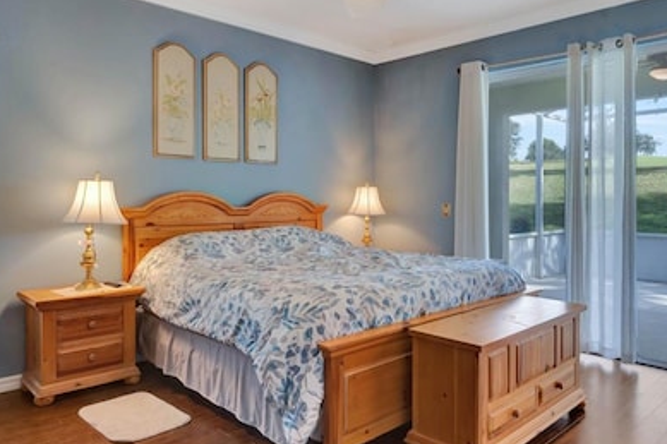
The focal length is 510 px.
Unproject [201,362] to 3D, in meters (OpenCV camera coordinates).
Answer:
(-0.80, 0.84, 3.11)

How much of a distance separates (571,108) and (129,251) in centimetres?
370

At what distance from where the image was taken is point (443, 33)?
4.99 metres

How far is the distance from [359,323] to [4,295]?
2.41 metres

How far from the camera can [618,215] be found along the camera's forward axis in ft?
13.1

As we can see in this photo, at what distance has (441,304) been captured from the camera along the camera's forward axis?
2.92m

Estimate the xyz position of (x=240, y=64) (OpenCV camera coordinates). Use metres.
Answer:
(-0.83, -1.42, 4.50)

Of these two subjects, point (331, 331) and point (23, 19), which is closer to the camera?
point (331, 331)

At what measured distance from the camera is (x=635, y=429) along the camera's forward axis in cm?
290

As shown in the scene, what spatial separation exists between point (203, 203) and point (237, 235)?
461mm

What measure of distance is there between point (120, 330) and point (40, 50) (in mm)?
1958

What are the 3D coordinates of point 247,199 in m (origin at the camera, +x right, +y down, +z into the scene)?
(-0.78, -0.21, 4.62)

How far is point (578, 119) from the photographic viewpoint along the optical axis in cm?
417

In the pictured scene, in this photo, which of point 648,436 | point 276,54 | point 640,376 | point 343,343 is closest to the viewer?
point 343,343

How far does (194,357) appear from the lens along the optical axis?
10.4 feet

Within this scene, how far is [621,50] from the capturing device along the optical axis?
3.96 metres

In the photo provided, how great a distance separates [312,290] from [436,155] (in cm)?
309

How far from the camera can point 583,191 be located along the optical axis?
13.6 feet

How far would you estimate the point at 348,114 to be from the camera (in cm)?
552

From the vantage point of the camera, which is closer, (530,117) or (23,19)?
(23,19)

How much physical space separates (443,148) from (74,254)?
3516 mm

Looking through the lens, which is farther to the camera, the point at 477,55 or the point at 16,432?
the point at 477,55

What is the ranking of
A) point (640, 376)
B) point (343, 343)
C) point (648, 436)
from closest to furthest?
point (343, 343) < point (648, 436) < point (640, 376)
